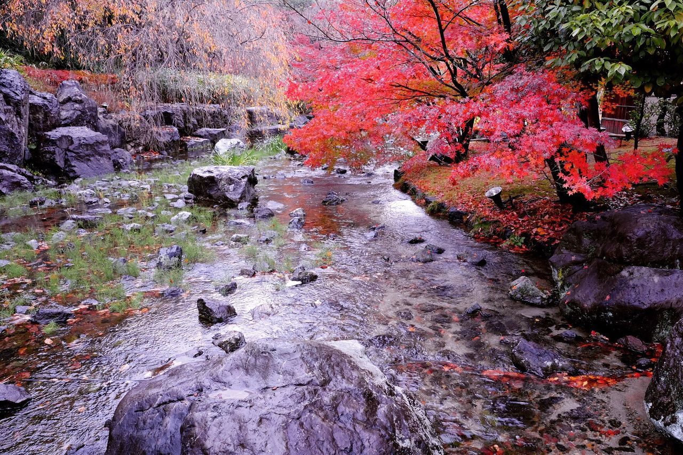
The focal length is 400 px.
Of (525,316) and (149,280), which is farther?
(149,280)

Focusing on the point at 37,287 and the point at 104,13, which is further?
the point at 104,13

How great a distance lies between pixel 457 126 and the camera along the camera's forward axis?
869cm

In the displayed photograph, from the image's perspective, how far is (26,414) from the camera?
11.9ft

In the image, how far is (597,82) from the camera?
19.4ft

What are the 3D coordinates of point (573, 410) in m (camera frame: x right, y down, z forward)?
(2.09, 1.65, 3.57)

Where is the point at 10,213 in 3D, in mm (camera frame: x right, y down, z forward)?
(-8045, -351, 9641)

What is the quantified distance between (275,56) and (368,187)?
17.0 feet

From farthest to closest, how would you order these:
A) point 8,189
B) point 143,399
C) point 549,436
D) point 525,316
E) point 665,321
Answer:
point 8,189 > point 525,316 > point 665,321 > point 549,436 > point 143,399

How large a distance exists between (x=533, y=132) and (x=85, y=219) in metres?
9.25

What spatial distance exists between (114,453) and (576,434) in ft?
11.6

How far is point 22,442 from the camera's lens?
3.29 meters

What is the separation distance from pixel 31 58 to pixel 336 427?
22297 millimetres

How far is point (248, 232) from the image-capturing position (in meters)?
8.93

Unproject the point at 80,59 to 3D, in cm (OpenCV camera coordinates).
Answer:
(-1017, -655, 1543)

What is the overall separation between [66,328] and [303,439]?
4180 millimetres

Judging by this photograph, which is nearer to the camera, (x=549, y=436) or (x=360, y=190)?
(x=549, y=436)

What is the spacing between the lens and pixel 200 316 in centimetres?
530

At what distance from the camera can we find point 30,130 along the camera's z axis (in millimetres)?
13008

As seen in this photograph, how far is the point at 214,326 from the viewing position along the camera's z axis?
5109 mm

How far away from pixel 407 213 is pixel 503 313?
5334mm

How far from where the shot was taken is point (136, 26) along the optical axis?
12555mm

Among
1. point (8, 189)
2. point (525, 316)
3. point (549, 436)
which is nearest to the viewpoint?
point (549, 436)
